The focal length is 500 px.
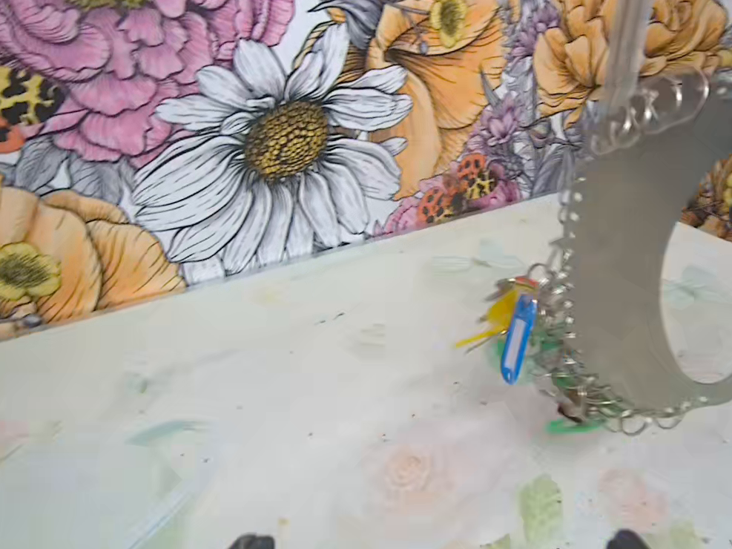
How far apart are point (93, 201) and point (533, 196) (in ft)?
2.073

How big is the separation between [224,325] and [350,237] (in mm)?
233

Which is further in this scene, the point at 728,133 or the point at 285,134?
the point at 285,134

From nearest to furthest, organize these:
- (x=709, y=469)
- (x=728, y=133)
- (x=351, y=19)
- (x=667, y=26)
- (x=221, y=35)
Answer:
1. (x=728, y=133)
2. (x=709, y=469)
3. (x=221, y=35)
4. (x=351, y=19)
5. (x=667, y=26)

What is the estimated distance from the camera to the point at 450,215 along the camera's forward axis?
0.764 m

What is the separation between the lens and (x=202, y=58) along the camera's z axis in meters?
0.532

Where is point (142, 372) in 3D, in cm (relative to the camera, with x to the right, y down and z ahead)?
(-18.7, 7.9, 46.2)

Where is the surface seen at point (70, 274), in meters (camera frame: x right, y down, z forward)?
(-0.294, 0.001, 0.561)

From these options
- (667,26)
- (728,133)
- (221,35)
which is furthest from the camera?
(667,26)

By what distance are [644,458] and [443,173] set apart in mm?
475

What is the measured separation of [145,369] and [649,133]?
43.0cm

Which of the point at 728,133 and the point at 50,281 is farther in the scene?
the point at 50,281

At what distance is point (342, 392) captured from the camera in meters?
0.425

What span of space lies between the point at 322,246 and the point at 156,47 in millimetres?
276

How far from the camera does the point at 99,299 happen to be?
0.582 meters

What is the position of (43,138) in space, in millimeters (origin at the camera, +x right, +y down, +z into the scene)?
(-287, -115, 504)

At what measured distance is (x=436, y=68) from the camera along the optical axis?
65.2cm

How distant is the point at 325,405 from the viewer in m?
0.413

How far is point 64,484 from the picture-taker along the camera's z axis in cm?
36.8

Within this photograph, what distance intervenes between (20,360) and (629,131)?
0.515 m

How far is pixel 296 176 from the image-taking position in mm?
625

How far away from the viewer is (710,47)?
2.170ft

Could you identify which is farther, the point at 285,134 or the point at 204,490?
the point at 285,134
